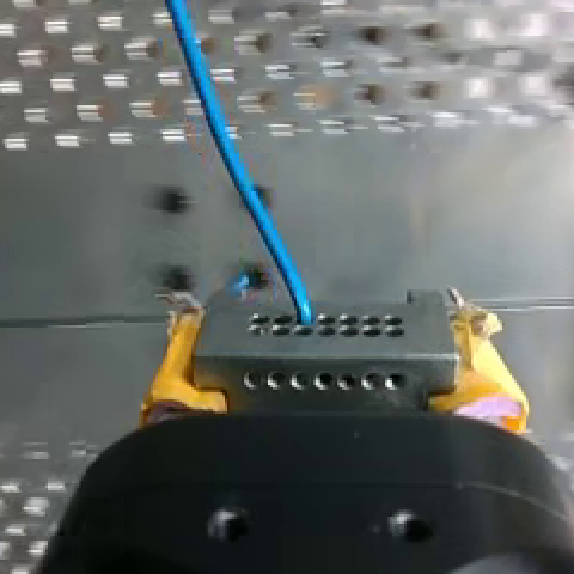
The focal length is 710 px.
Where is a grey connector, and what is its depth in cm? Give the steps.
Position in the image: (321, 359)
Edge pixels: (197, 349), (455, 349)
Apparent size = 455 − 197 = 258 px
Real size ≈ 4.4 cm
Depth = focal length × real size / apparent size = 710 × 4.4 / 258 = 12.1 cm
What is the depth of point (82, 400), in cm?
29.3
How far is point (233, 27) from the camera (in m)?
0.257
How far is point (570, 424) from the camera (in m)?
0.284
